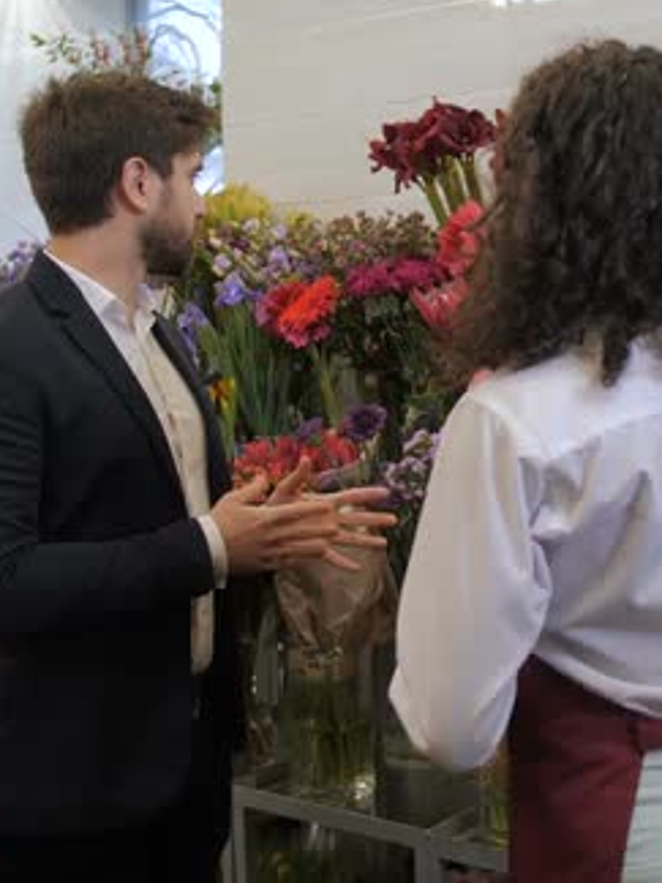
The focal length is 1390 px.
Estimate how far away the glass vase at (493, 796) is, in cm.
210.2
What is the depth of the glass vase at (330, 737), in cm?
233.4
